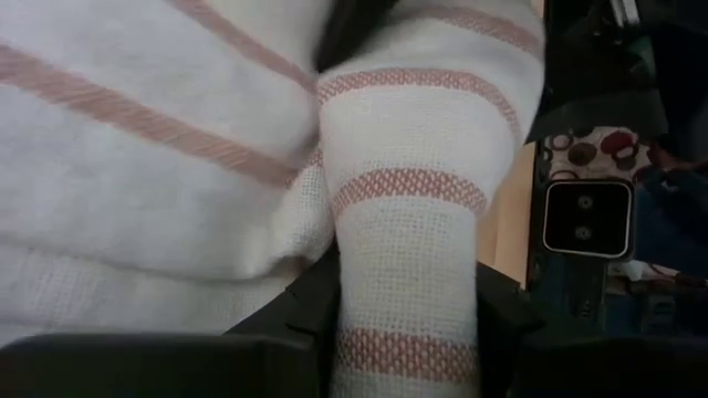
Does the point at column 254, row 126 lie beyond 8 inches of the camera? No.
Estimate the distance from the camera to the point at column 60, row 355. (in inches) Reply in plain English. Looks like 1.4 inches.
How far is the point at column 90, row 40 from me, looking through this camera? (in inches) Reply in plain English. The depth is 3.0 inches.
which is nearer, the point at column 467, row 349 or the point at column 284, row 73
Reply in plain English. The point at column 467, row 349 is nearer the lens.
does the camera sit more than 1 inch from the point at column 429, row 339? Yes.
